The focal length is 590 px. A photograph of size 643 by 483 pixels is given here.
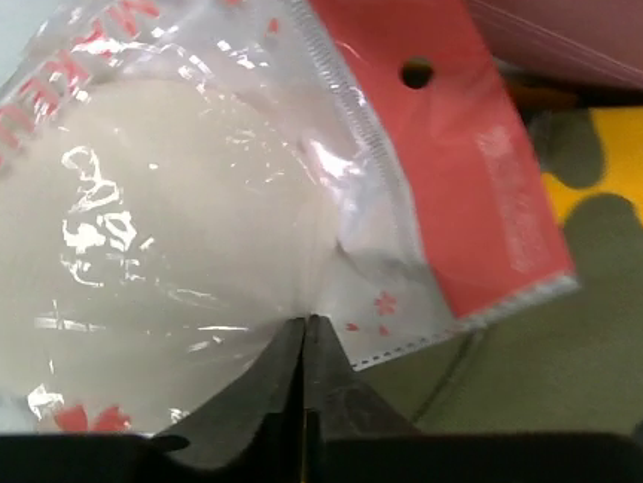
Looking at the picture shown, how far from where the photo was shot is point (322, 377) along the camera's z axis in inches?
4.03

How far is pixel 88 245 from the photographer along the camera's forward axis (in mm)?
154

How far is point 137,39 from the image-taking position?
0.15 m

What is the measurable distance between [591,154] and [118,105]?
12.1 centimetres

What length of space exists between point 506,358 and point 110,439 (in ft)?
0.43

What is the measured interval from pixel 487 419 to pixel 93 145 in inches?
4.90

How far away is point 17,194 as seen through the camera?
15.5 cm

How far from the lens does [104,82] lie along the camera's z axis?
154 millimetres

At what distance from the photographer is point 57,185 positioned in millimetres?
154

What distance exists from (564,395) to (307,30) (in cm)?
11.2

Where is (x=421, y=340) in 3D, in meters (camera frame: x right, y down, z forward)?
(0.024, 0.024, 0.141)

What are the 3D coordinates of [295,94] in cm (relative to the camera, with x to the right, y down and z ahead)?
(-0.6, -3.6, 14.8)

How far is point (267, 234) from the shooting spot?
150mm

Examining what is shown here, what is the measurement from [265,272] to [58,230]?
0.184 ft

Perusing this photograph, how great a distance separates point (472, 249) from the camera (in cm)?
13.6

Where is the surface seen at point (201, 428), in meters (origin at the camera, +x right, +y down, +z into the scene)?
(-0.017, 0.026, 0.081)

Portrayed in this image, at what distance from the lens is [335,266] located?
14.8 centimetres

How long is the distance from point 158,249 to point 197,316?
0.02m
